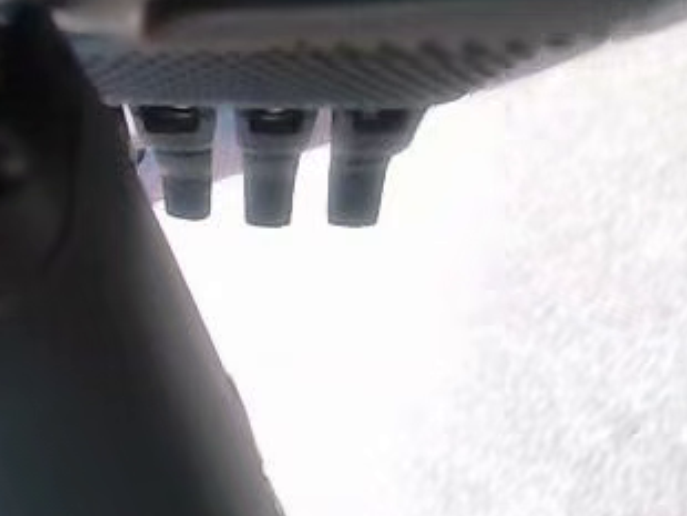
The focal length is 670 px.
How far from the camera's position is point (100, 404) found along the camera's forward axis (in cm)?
6.0

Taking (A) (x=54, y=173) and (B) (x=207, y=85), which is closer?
(A) (x=54, y=173)

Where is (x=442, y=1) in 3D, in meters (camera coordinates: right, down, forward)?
(0.009, -0.024, 0.066)

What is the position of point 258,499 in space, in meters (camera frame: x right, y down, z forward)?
(-0.010, 0.030, 0.081)

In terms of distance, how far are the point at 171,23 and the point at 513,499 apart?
1.792ft

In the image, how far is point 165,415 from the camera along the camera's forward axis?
2.57 inches

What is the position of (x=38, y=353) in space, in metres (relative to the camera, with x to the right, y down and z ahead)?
(-0.026, 0.008, 0.054)

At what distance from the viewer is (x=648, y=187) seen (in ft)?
2.001

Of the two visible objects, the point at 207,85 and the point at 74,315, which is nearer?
the point at 74,315

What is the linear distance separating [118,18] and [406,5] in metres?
0.027

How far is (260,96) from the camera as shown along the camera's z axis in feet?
0.292

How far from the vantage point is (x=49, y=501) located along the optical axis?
6.0 cm

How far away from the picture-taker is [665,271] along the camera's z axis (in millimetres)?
563

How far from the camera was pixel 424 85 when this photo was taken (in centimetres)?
8.7

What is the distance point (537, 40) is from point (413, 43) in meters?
0.013

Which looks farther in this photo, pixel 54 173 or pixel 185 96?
pixel 185 96

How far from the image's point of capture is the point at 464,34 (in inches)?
2.85

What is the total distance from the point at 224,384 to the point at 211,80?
0.122ft

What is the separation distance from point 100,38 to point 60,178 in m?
0.018

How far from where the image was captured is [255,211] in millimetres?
144
